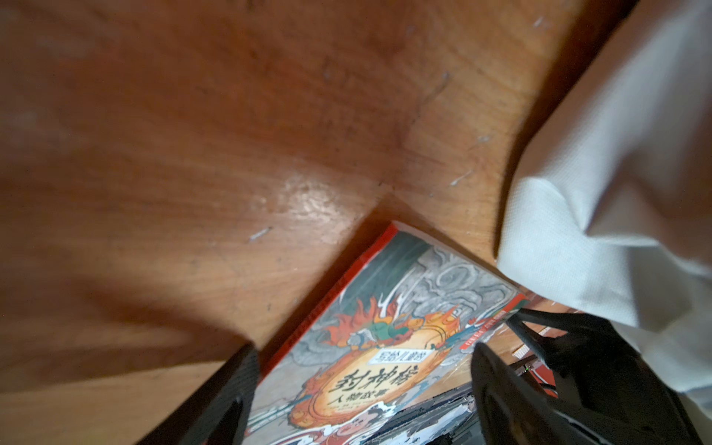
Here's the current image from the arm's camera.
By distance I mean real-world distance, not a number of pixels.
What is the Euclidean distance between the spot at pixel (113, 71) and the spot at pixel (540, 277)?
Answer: around 14.8 centimeters
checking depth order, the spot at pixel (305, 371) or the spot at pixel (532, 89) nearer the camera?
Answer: the spot at pixel (532, 89)
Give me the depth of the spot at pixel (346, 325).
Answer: around 10.2 centimeters
